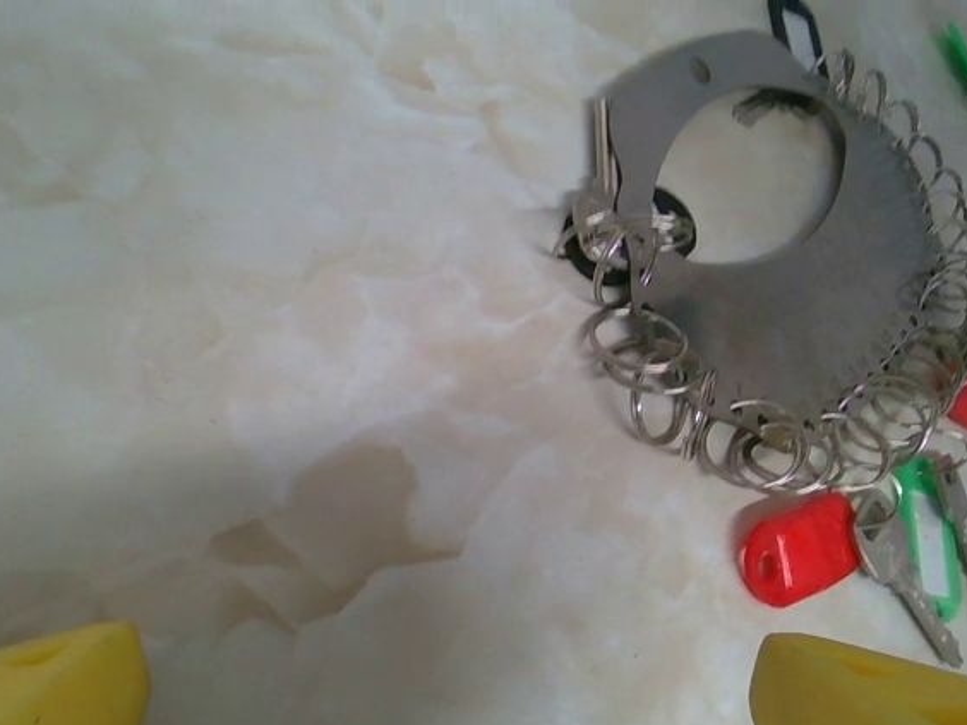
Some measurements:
Q: In the camera's view, which way, left or right, should the green tag at x=930, y=532 be pushed to move it away from the gripper?
A: right
Q: Using pixel coordinates with the origin at the top-left corner, does the red key at x=801, y=552 have a larger x value than the silver key at x=948, y=484?
A: no
Q: Suppose the silver key at x=948, y=484 and the red key at x=801, y=552 swapped spots. In the image, which side of the red key at x=801, y=552 would the silver key at x=948, y=484 then be on: right or left?
A: left
Q: A gripper heading camera-left to come level with the green tag at x=930, y=532 halts here. Which error is this, overshot or stopped short?
A: overshot
